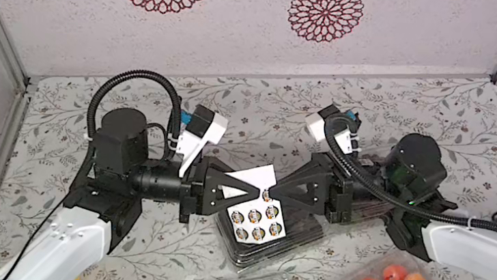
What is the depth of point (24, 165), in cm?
107.9
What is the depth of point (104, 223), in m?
0.591
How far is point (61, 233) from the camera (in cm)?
55.8
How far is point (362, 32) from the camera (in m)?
1.194
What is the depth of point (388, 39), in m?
1.210
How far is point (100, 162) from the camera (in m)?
0.638
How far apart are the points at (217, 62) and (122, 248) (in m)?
0.517
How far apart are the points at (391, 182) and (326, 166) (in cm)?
9.3
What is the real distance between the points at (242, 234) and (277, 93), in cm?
55.1
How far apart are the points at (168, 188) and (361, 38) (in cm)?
71.9
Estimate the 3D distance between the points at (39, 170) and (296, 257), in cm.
56.7
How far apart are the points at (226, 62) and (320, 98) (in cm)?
24.7
